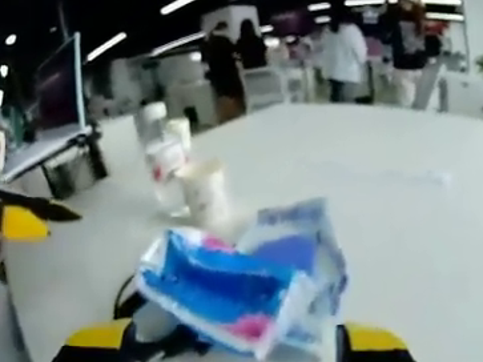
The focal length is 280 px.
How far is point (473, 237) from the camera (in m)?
0.258
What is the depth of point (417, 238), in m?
0.288
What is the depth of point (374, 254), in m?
0.286
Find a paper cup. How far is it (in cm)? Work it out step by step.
Position in the image: (201, 177)
Edge pixels: (184, 197), (225, 192)
Span in pixels = sqrt((225 - 184)**2 + (197 - 192)**2) = 41 px
Physical span ~ 5.7 cm
Depth = focal length * physical span / span in pixels = 280 * 5.7 / 41 = 38.9 cm
